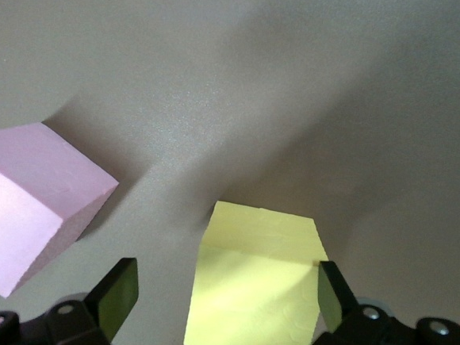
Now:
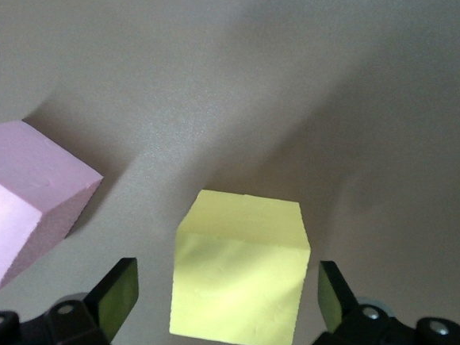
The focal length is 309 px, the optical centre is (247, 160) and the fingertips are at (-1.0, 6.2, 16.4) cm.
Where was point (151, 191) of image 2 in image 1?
[165, 199]
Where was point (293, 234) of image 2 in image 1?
[312, 252]
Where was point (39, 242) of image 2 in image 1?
[55, 246]
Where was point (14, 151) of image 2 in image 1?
[35, 154]
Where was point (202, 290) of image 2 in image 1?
[221, 305]
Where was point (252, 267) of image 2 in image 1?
[272, 283]
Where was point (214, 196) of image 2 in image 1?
[231, 208]
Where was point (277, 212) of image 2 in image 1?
[294, 228]
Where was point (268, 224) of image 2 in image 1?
[287, 241]
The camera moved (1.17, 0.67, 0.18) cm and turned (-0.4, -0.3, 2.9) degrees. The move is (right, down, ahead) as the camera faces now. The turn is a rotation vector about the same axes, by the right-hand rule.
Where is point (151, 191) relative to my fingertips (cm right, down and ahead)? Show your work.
Same point in image 1: (165, 199)
Lens distortion: small
Without the rotation = (165, 199) rotated by (0.4, 0.3, -2.9) degrees = (169, 201)
Shift in x = 169 - 151 = 18 px
Pixels from centre = 169 - 247 = -78 px
Depth = (focal length × move right - pixels from centre × move ahead) / shift = (309 × 1.17 - (-78) × 0.18) / 18 = (361.53 - (-14.04)) / 18 = 375.57 / 18 = 20.9 cm
Right of the camera = (x - centre x) × depth / focal length = (151 - 247) × 20.9 / 309 = -6.5 cm
Down from the camera = (y - centre y) × depth / focal length = (191 - 160) × 20.9 / 309 = 2.1 cm
From the fingertips = (right, down, depth) - fingertips = (-6.5, 2.1, 20.9) - (-1.0, 6.2, 16.4) = (-5.5, -4.1, 4.5) cm
Between the fingers? no
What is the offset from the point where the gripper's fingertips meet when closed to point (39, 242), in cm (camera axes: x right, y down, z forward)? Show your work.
Same point in image 1: (55, 246)
Lens distortion: small
Without the rotation = (55, 246) rotated by (0.4, 0.3, -2.9) degrees = (62, 253)
Shift in x = 62 - 39 = 23 px
Pixels from centre = 62 - 247 = -185 px
Depth = (focal length × move right - pixels from centre × move ahead) / shift = (309 × 1.17 - (-185) × 0.18) / 23 = (361.53 - (-33.3)) / 23 = 394.83 / 23 = 17.2 cm
Right of the camera ≈ -11.8 cm
Down from the camera ≈ 4.6 cm
From the fingertips = (right, down, depth) - fingertips = (-11.8, 4.6, 17.2) - (-1.0, 6.2, 16.4) = (-10.8, -1.6, 0.8) cm
Between the fingers? no
